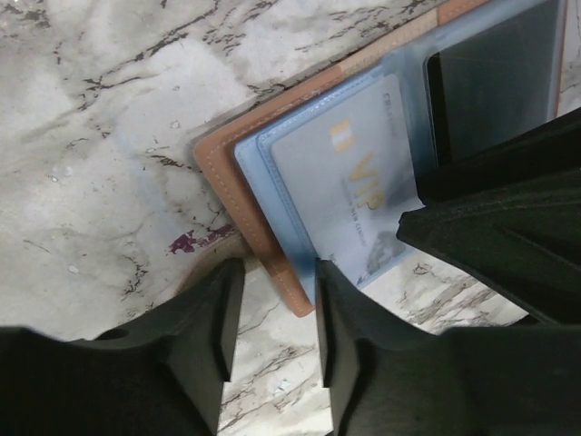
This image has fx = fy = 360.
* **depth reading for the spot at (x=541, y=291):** 0.122 m
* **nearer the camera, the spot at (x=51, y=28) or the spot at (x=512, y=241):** the spot at (x=51, y=28)
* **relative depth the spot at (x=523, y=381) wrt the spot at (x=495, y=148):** -0.110 m
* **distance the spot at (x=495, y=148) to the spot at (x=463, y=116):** 0.019 m
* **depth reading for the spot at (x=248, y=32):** 0.110 m
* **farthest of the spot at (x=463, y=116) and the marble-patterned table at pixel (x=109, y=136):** the spot at (x=463, y=116)
